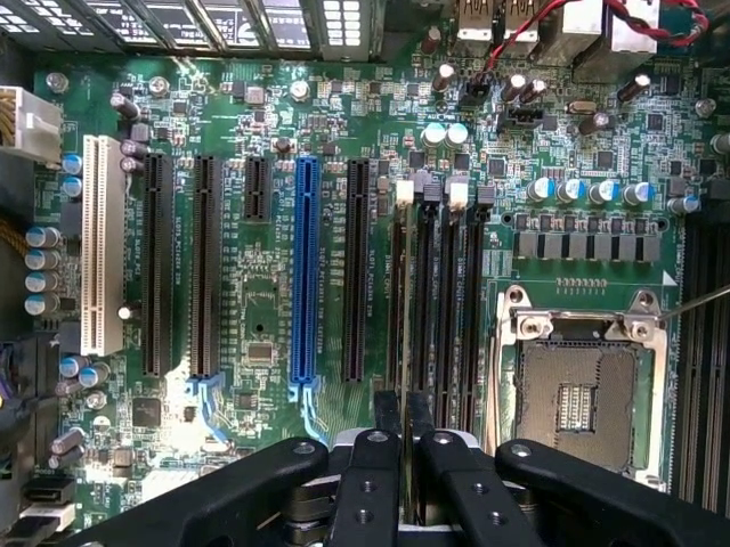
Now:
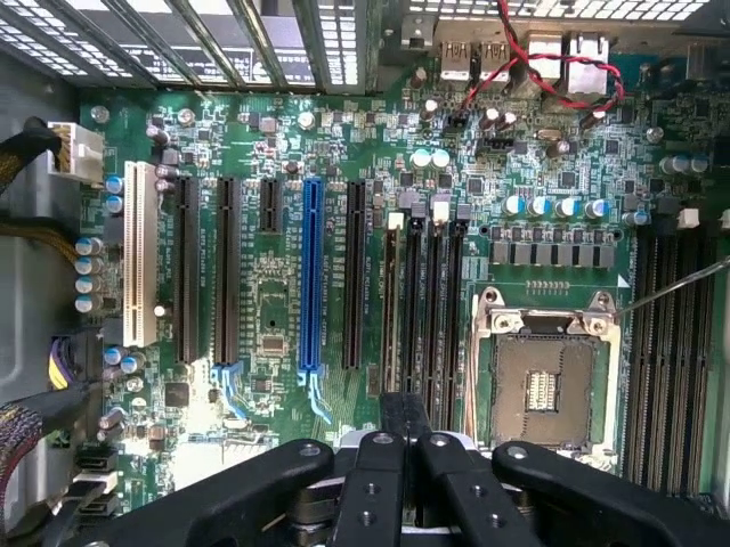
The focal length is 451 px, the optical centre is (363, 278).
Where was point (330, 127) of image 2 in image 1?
[327, 98]
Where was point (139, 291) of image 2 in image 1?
[100, 289]
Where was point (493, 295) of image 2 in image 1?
[518, 295]
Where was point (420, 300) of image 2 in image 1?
[433, 300]
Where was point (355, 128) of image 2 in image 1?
[356, 99]
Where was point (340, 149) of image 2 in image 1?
[339, 124]
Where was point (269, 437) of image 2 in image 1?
hidden
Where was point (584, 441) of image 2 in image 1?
[625, 466]
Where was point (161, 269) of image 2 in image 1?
[129, 264]
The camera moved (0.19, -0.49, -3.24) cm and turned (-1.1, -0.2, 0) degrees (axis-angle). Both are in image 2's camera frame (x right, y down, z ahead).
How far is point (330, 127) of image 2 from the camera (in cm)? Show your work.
In image 1: (327, 98)
Lens distortion: small
With the camera's turn undone = (327, 98) rotated by (1.1, 0.2, 0) degrees = (328, 88)
Disparity in y = 88 - 127 = -39 px
Pixels from centre = 88 - 278 = -190 px
Depth = (focal length · move down - pixels from centre · move ahead) / disparity = (451 · (-0.49) - (-190) · (-3.24)) / (-39) = (-220.99 - 615.6) / (-39) = -836.59 / (-39) = 21.5 cm
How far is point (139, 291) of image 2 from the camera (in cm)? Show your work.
In image 1: (100, 289)
Lens distortion: small
With the camera's turn undone = (100, 289) rotated by (1.1, 0.2, 0) degrees = (102, 280)
Disparity in x = 102 - 139 = -37 px
Pixels from centre = 102 - 363 = -261 px
Depth = (focal length · move right - pixels from centre · move ahead) / disparity = (451 · 0.19 - (-261) · (-3.24)) / (-37) = (85.69 - 845.64) / (-37) = -759.95 / (-37) = 20.5 cm
